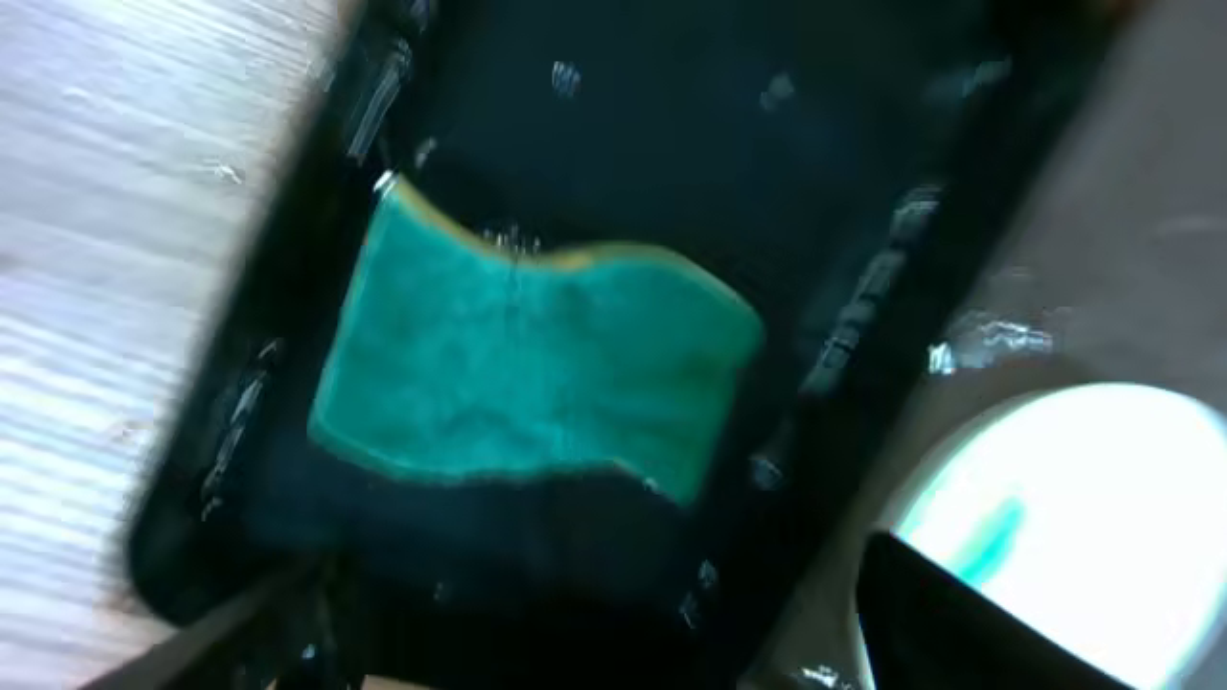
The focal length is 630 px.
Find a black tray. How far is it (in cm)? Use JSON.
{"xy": [543, 583], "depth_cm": 22.3}
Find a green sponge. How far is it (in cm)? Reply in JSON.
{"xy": [526, 367], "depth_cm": 16.6}
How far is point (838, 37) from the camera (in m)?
0.197
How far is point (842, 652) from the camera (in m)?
0.265
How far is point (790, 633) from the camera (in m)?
0.256
